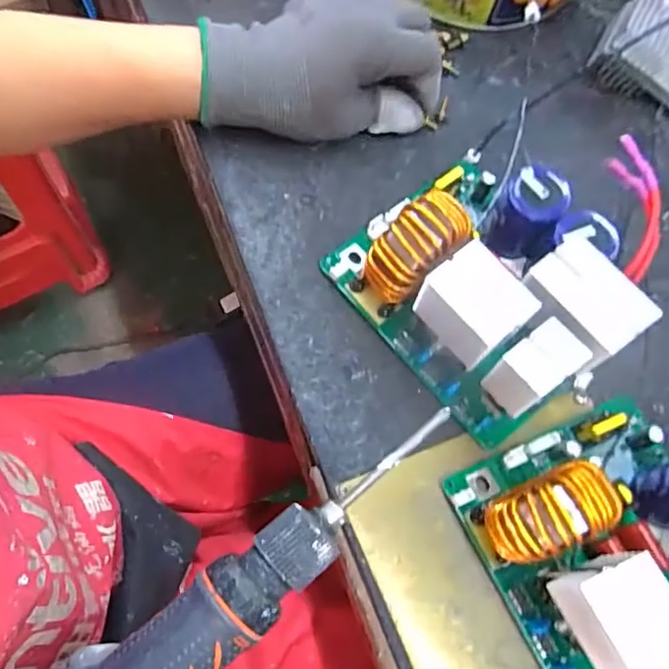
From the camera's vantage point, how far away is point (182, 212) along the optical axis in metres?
1.328

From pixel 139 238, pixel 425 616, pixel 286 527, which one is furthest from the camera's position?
pixel 139 238

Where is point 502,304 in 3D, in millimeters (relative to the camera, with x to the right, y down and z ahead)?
(76, -10, 290)

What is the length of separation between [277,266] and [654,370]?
23.2 cm

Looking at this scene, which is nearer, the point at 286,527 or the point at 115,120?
the point at 286,527

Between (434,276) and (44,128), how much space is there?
0.256m

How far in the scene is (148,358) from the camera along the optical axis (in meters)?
0.489

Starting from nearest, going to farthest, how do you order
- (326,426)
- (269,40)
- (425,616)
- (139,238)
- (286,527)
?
1. (286,527)
2. (425,616)
3. (326,426)
4. (269,40)
5. (139,238)

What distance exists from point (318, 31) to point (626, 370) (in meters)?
0.264

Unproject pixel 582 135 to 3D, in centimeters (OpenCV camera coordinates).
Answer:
(16.0, -12.4, 44.2)

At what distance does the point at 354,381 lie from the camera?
1.124 feet

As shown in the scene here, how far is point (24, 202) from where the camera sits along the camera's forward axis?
1.009 metres

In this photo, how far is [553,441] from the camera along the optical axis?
32.7cm

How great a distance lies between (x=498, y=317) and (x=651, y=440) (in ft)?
0.386

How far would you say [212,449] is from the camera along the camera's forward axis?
0.463 m

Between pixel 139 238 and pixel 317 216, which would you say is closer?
pixel 317 216

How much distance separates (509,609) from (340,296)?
199mm

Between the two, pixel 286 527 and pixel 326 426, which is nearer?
pixel 286 527

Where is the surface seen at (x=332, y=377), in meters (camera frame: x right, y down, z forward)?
(-0.004, 0.029, 0.342)

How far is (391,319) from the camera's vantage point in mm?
355

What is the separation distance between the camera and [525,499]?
271mm

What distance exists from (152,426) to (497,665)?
30.2 centimetres

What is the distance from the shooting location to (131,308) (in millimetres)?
1197
